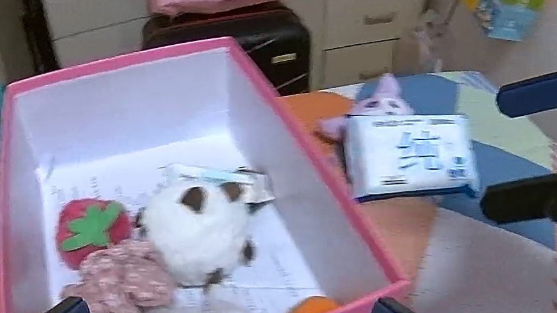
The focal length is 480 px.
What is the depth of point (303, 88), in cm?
104.2
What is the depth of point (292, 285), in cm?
35.2
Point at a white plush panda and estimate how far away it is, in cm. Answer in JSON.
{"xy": [201, 232], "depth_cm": 31.9}
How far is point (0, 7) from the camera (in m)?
1.08
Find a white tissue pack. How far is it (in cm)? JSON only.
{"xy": [413, 158], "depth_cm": 40.7}
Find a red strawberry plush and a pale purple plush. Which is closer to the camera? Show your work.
Red strawberry plush: at (93, 225), depth ≈ 35.4 cm
Pale purple plush: at (387, 104), depth ≈ 45.7 cm
Comparison: 35.4 < 45.7
Closer: red strawberry plush
